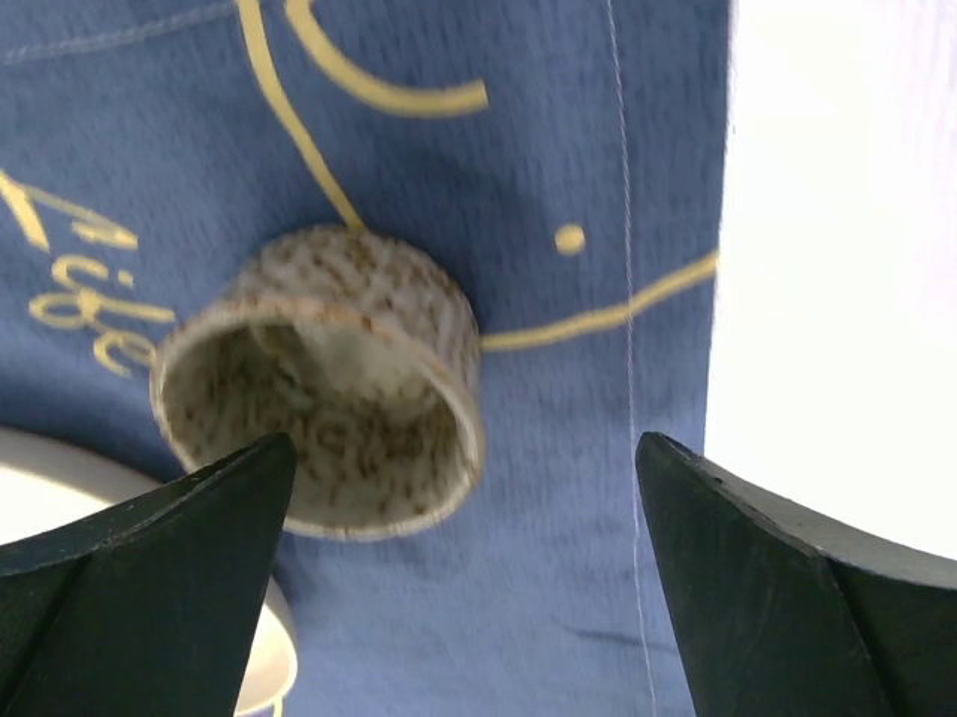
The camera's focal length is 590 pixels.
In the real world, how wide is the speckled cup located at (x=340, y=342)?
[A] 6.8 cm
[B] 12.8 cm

[A] 6.8 cm

